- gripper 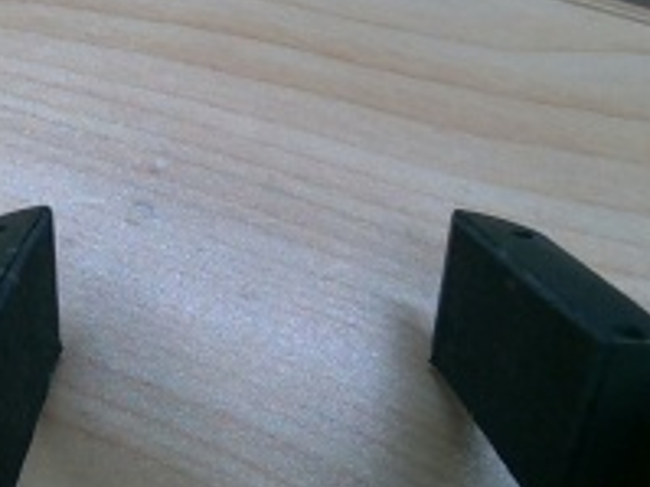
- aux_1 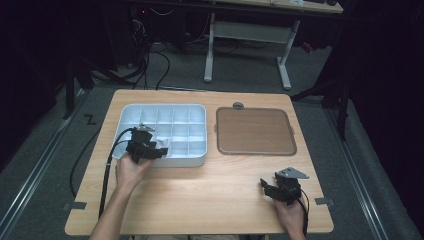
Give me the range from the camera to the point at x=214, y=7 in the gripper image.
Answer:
0.143 m
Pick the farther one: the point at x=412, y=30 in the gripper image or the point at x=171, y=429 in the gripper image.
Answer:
the point at x=412, y=30 in the gripper image
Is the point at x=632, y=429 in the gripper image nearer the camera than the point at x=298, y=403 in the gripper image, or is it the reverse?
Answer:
the point at x=632, y=429 in the gripper image
